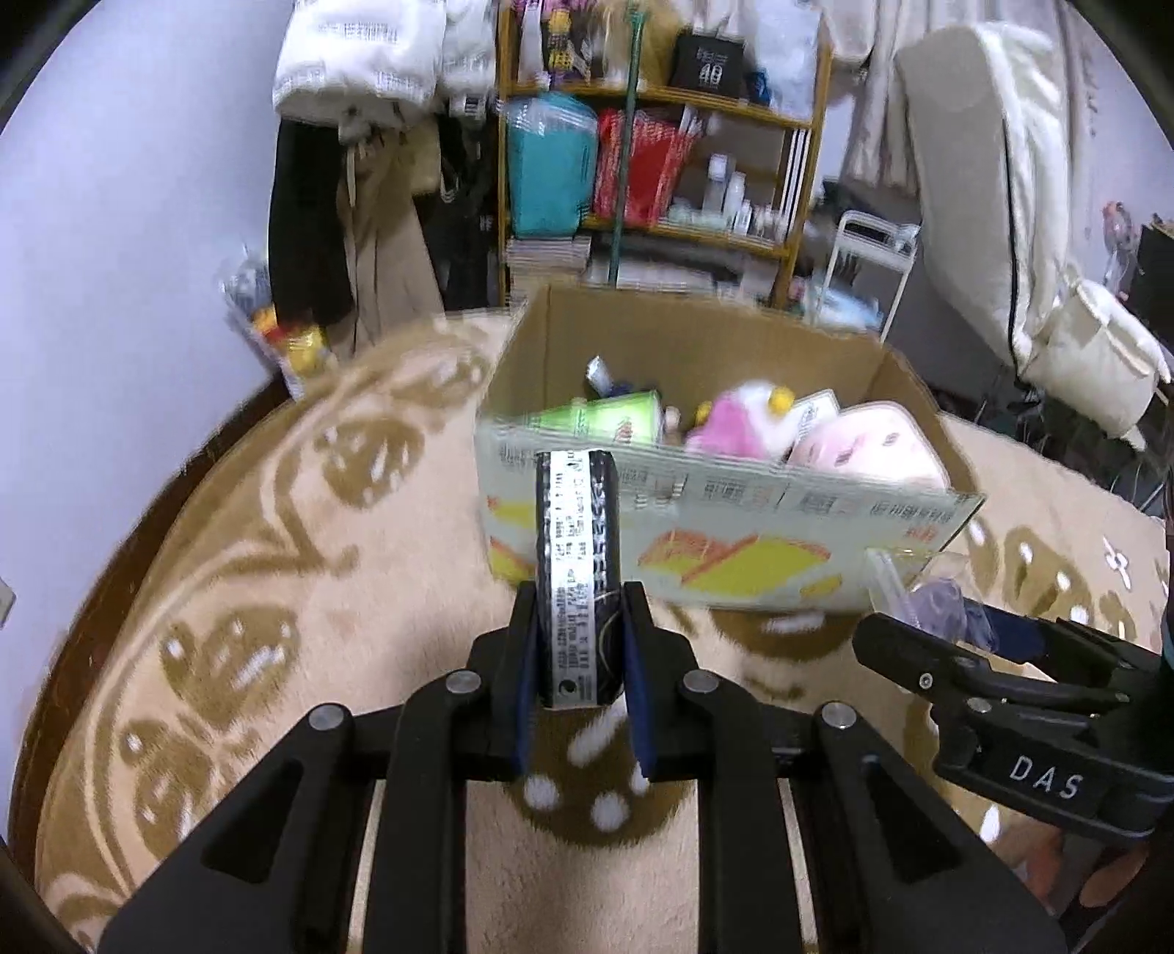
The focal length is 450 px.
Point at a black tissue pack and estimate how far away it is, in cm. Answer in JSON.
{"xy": [578, 573], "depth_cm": 10.4}
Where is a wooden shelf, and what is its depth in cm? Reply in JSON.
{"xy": [734, 108], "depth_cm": 67.7}
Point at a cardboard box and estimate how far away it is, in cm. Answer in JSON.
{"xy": [734, 544], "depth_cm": 19.3}
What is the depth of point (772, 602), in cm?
22.8
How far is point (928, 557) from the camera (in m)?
0.192
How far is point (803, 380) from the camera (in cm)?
28.4
